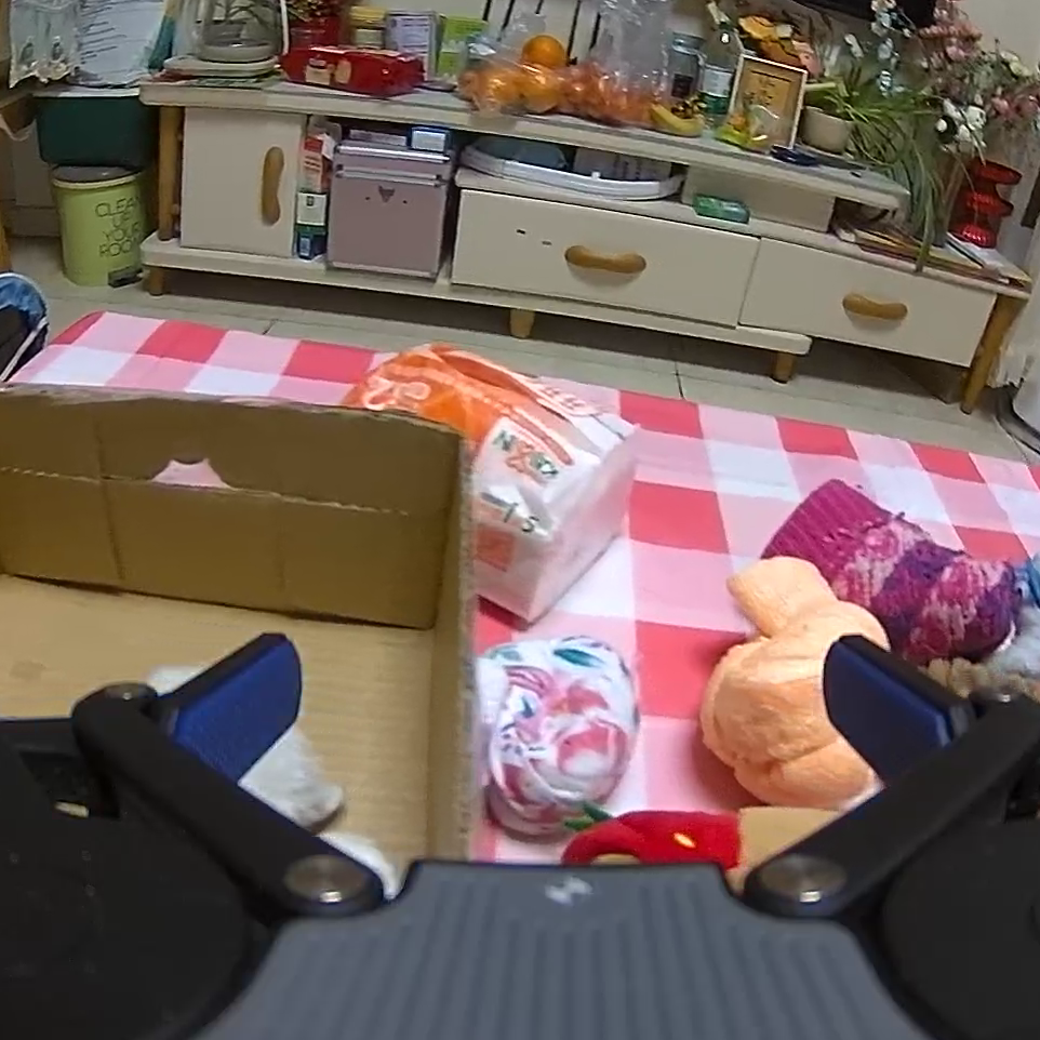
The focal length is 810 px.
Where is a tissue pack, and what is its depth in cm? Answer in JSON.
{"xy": [540, 475], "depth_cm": 31.3}
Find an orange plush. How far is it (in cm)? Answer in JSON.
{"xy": [788, 702], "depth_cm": 24.4}
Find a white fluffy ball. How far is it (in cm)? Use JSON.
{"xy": [296, 777], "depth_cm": 21.3}
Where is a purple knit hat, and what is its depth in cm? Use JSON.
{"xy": [896, 583], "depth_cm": 30.8}
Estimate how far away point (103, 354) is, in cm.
45.4
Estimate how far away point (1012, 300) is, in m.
1.412
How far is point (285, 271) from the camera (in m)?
1.368
